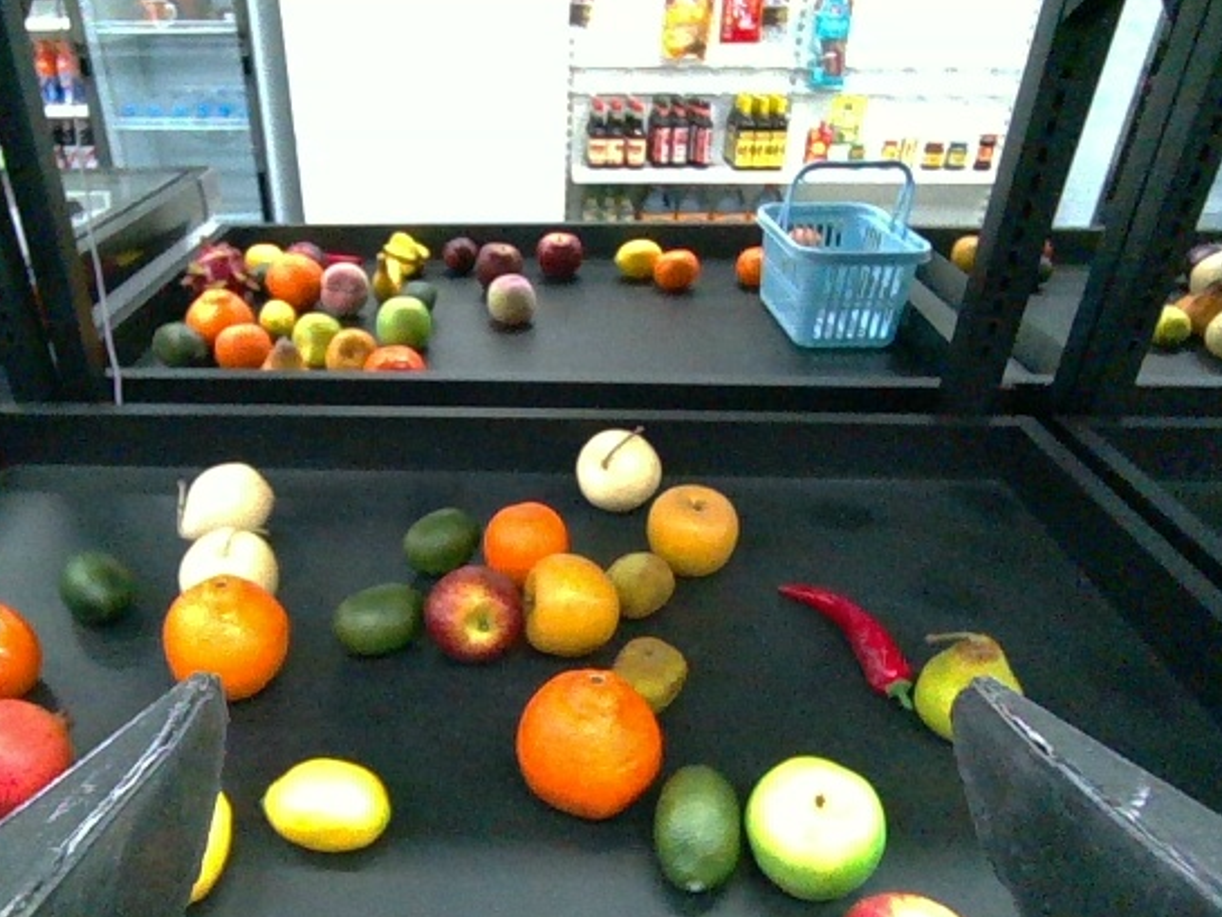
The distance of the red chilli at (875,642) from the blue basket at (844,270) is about 31 inches.
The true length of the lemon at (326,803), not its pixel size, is 3 inches.
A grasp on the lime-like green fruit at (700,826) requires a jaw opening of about 2 inches.
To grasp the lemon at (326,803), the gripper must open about 2 inches.
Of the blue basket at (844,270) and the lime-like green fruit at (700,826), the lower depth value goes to the lime-like green fruit.
